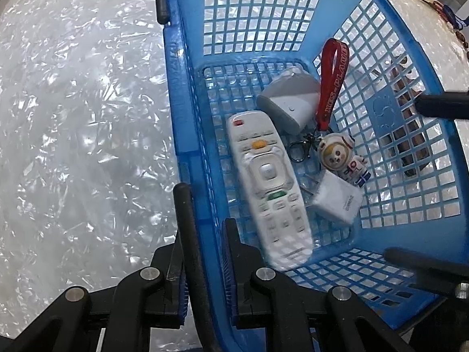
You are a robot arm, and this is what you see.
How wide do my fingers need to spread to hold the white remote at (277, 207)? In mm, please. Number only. 44
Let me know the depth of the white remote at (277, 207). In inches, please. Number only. 7.7
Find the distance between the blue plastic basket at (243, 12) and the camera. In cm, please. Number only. 21.2
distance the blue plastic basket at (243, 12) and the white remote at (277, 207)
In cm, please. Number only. 18.7
